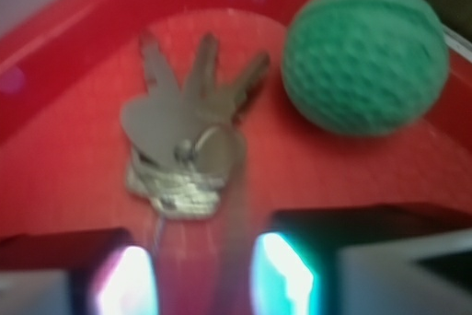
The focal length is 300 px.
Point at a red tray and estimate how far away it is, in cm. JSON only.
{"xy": [28, 146], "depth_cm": 8.5}
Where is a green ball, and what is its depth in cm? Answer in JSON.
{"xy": [365, 66], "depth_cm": 6.3}
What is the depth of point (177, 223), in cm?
8.0
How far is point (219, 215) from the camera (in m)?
0.08
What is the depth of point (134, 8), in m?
0.10
